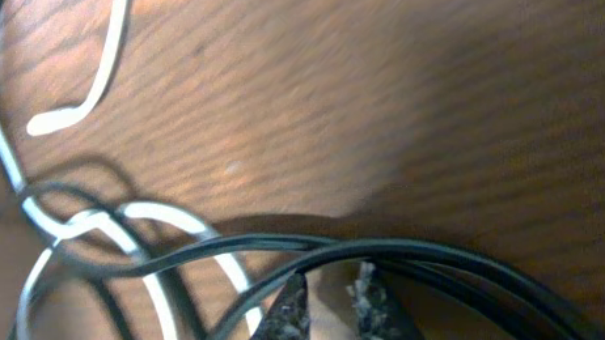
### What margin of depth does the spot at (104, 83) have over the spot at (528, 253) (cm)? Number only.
7.9

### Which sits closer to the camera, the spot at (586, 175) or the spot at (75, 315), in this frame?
spot at (586, 175)

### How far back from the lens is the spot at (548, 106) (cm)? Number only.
7.4

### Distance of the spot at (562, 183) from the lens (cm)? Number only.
7.3

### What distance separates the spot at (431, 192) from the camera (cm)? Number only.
8.8

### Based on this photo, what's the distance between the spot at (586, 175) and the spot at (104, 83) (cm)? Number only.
15.2

